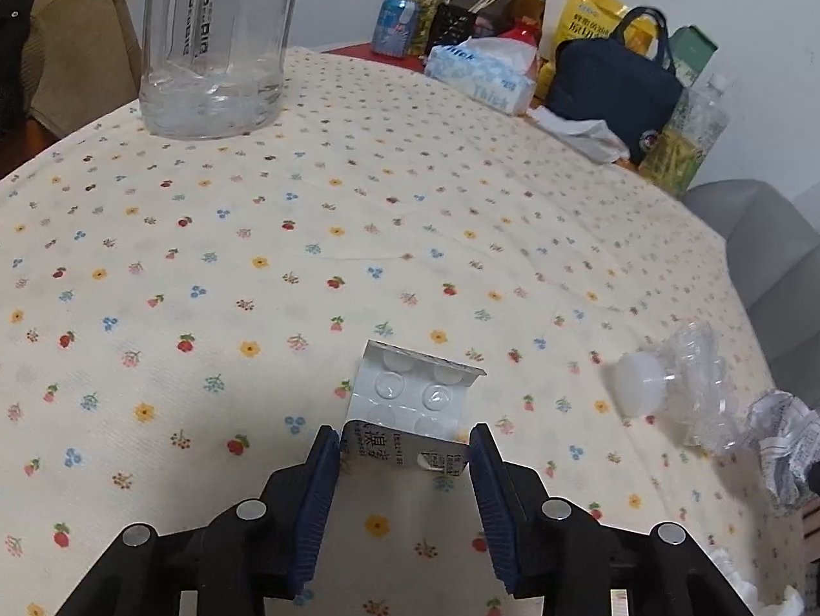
Prompt: Does the bent silver blister pack at (418,391) surpass 2 inches in width?
Response: No

Prompt: How far does the bent silver blister pack at (418,391) sit from the bottle at (693,388)?
Response: About 5.5 inches

Prompt: Estimate, in the real 3D scene, the distance from the tissue box at (480,74) to the flowered tablecloth at (208,284).
Response: About 17.8 inches

